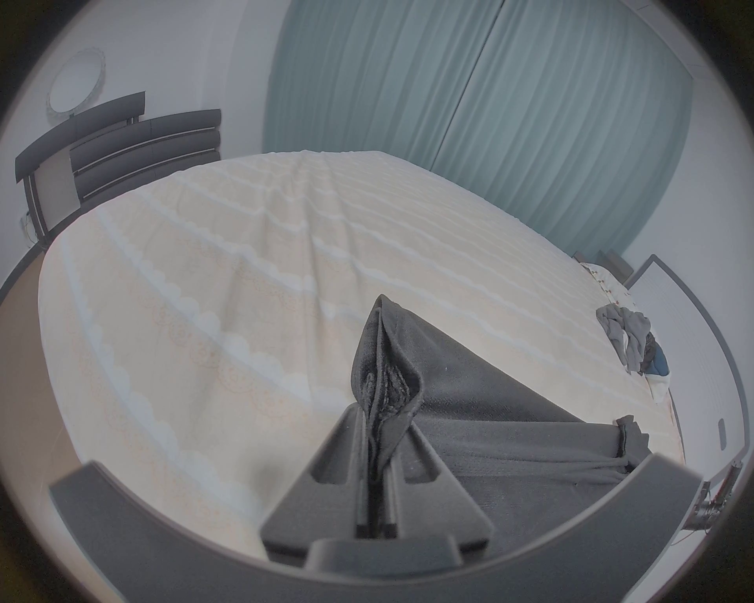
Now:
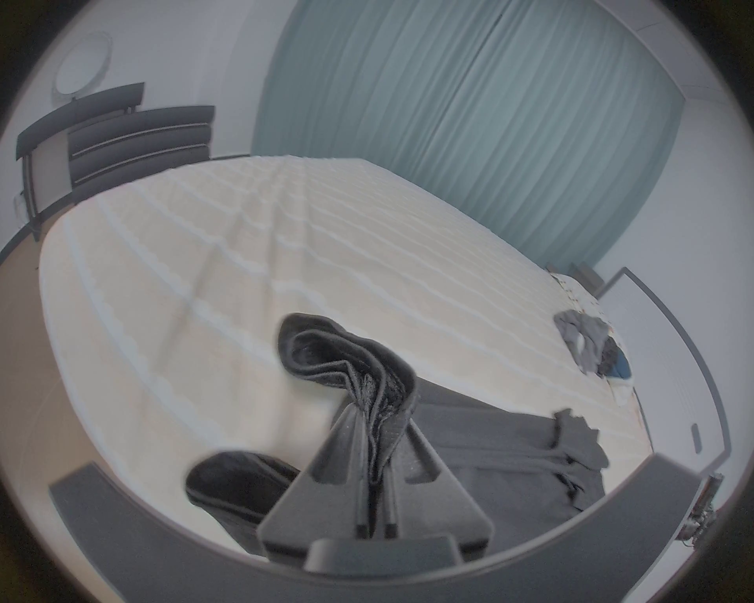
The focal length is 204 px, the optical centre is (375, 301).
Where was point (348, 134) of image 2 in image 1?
[362, 128]
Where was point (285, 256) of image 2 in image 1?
[330, 264]
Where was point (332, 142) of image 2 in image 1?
[345, 137]
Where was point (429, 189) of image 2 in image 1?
[450, 179]
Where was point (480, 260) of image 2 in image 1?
[522, 254]
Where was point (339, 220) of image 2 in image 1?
[380, 217]
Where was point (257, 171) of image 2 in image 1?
[277, 167]
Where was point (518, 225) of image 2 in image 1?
[544, 213]
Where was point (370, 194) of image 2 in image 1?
[400, 187]
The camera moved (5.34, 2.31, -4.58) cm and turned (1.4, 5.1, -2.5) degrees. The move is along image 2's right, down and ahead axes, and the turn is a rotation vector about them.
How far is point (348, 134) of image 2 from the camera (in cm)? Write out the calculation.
Same point in image 1: (362, 128)
Lens distortion: too large to triangulate
Depth ≈ 128.1 cm
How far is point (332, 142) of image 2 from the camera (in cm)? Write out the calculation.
Same point in image 1: (345, 137)
Lens distortion: too large to triangulate
Depth ≈ 134.2 cm
